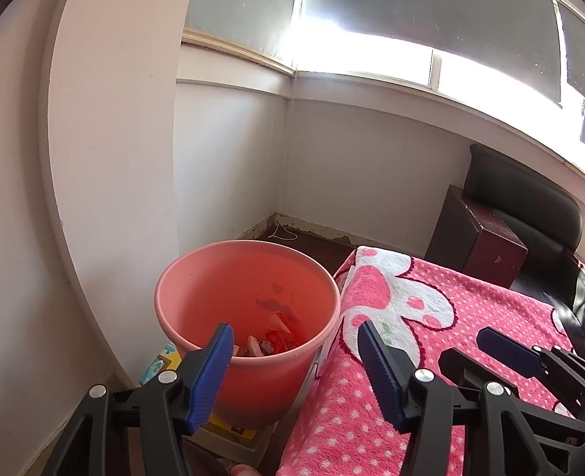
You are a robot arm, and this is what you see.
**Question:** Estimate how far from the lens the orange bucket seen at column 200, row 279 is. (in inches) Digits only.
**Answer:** 14.5

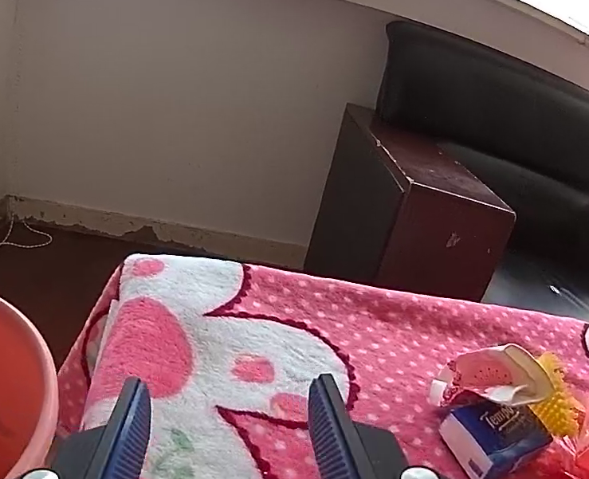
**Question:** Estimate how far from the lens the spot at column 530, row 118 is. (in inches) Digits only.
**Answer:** 46.4

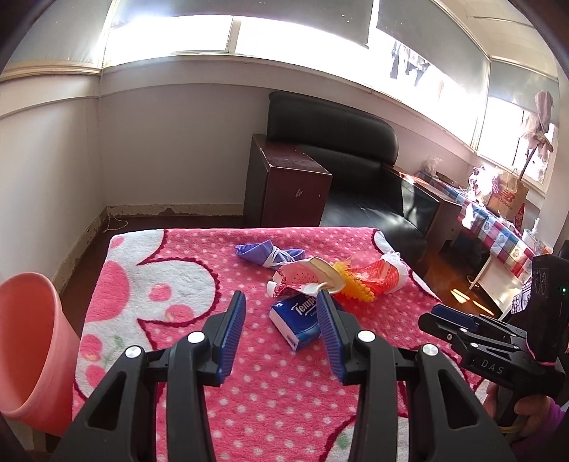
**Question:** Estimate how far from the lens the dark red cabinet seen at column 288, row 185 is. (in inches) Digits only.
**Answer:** 23.0

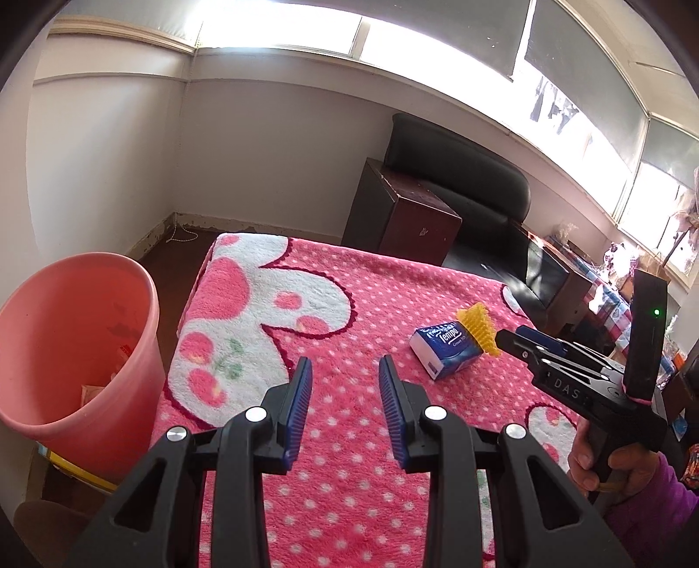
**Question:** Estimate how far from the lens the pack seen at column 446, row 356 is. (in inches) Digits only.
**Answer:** 9.9

